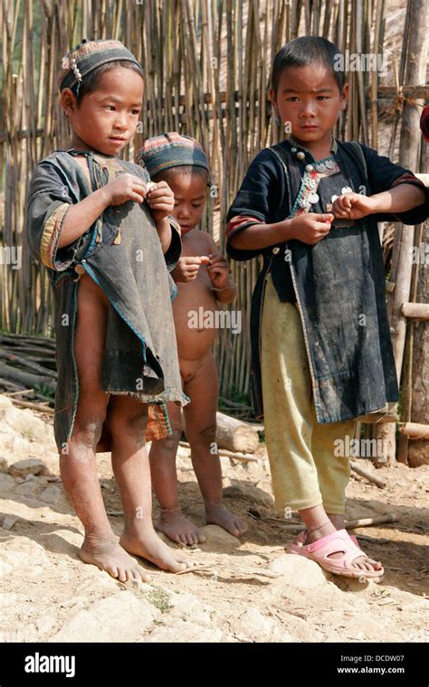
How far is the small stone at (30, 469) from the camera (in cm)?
367.8
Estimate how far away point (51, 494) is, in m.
3.461
